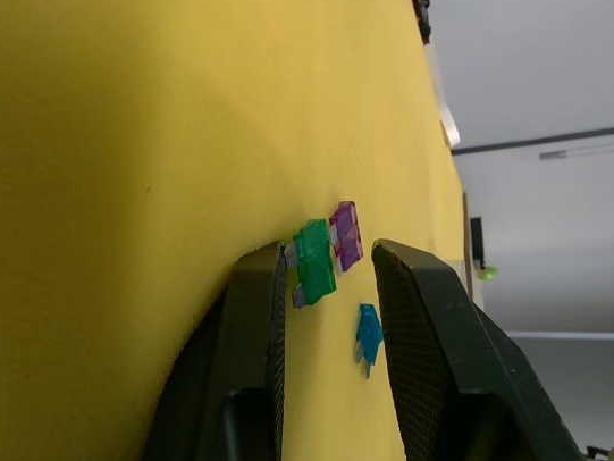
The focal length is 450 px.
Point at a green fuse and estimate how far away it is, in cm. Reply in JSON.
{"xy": [308, 254], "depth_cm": 10.3}
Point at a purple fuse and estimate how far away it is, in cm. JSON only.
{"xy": [345, 237], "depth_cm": 13.9}
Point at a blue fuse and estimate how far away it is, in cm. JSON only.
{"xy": [370, 336], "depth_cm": 15.8}
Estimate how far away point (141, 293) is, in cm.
6.4
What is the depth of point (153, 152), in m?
0.07
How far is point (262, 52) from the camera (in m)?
0.11
